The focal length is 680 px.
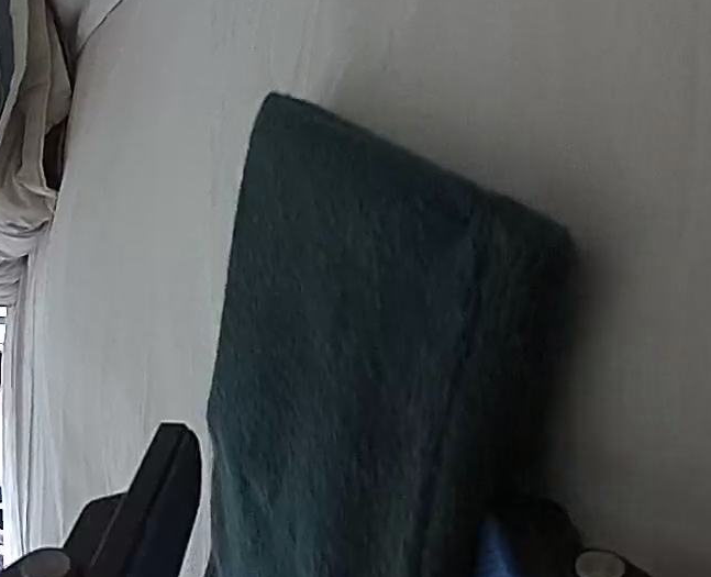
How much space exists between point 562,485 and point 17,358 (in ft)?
3.516

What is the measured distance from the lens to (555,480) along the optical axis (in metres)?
0.095

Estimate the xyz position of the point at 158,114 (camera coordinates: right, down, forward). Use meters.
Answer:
(-0.100, -0.088, 0.326)

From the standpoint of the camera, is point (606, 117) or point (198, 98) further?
point (198, 98)

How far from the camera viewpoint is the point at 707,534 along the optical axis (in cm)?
7.3

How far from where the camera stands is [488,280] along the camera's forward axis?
0.094 m

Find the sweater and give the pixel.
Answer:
(353, 379)

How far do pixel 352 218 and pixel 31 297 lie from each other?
0.807 metres

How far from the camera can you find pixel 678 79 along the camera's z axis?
0.079 metres

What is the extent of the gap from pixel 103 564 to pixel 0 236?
0.791 meters

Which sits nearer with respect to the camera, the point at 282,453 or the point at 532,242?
the point at 532,242

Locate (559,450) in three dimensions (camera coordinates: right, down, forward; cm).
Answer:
(3.0, 2.4, 9.5)

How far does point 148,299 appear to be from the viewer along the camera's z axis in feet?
1.020

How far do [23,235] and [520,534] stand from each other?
777 millimetres

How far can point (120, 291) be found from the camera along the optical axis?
0.359 m

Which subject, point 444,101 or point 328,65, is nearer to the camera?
point 444,101

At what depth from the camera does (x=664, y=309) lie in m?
0.081

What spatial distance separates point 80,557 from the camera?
0.079 meters
